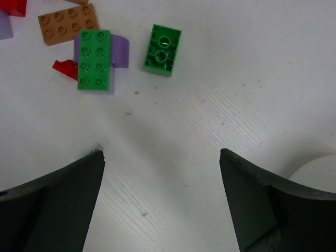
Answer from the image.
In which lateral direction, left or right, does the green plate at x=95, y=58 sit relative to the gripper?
Left, no doubt.
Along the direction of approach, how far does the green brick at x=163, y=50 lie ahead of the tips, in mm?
Around 129 millimeters forward.
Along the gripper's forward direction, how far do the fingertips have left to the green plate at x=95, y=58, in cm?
I'd say 11.1 centimeters.
